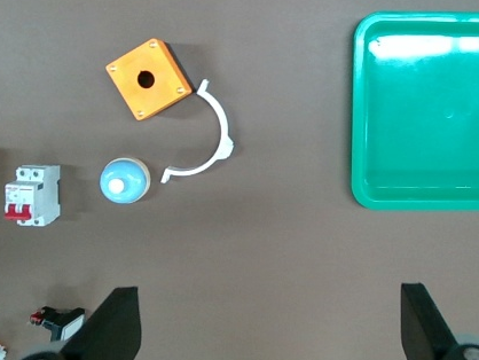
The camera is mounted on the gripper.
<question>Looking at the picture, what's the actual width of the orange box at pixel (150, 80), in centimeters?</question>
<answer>7.8 cm</answer>
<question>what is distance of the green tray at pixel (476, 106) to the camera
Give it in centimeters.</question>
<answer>61.2 cm</answer>
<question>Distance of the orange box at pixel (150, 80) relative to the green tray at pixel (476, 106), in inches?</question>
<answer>17.1 in</answer>
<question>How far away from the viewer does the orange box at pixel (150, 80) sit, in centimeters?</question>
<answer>55.1 cm</answer>
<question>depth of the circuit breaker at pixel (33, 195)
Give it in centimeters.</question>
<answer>55.6 cm</answer>
